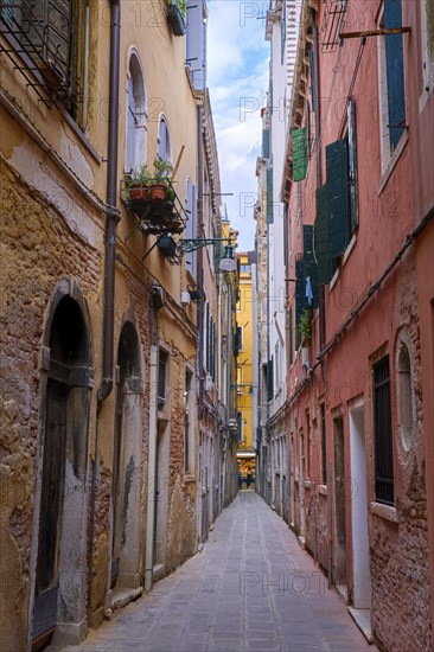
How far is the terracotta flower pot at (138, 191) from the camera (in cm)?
840.6
